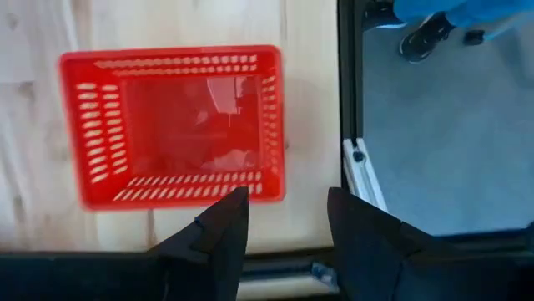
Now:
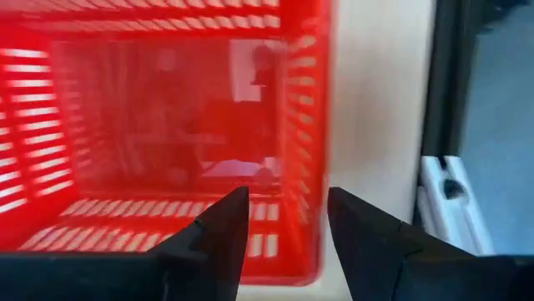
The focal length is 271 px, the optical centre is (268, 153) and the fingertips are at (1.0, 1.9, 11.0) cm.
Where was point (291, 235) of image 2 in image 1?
[269, 182]
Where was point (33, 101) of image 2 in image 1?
[111, 115]
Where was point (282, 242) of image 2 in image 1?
[264, 186]
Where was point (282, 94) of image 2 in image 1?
[259, 107]
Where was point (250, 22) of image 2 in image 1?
[241, 67]
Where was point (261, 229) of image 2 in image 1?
[252, 183]
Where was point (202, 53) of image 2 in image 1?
[214, 86]
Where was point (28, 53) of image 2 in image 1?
[110, 88]
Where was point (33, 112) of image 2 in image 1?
[111, 121]
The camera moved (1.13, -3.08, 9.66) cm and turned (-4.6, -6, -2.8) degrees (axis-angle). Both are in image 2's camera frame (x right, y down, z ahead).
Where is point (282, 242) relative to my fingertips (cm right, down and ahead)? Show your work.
Match in image 1: (264, 186)
Lens distortion: small
Corrected for the turn = (264, 186) rotated by (4.6, 6, 2.8) degrees = (291, 165)
Disparity in y = 165 - 242 = -77 px
Pixels from centre = 165 - 153 = 12 px
Depth = (focal length × move down - pixels from centre × move ahead) / disparity = (271 × (-3.08) - 12 × 9.66) / (-77) = (-834.68 - 115.92) / (-77) = -950.6 / (-77) = 12.3 cm
Right of the camera = (x - centre x) × depth / focal length = (282 - 268) × 12.3 / 271 = 0.6 cm
Down from the camera = (y - centre y) × depth / focal length = (242 - 153) × 12.3 / 271 = 4.0 cm
From the fingertips = (right, down, depth) - fingertips = (0.6, 4.0, 12.3) - (1.0, 1.9, 11.0) = (-0.4, 2.1, 1.3) cm
Would closing now pinch that exact spot? no
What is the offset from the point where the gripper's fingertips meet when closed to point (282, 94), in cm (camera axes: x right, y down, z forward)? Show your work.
Match in image 1: (259, 107)
Lens distortion: small, but there's too little parallax to triangulate reliably
Depth ≈ 14.7 cm
Right of the camera = (x - centre x) × depth / focal length = (282 - 268) × 14.7 / 271 = 0.8 cm
Down from the camera = (y - centre y) × depth / focal length = (94 - 153) × 14.7 / 271 = -3.2 cm
From the fingertips = (right, down, depth) - fingertips = (0.8, -3.2, 14.7) - (1.0, 1.9, 11.0) = (-0.2, -5.1, 3.7) cm
Would closing now pinch that exact spot? no
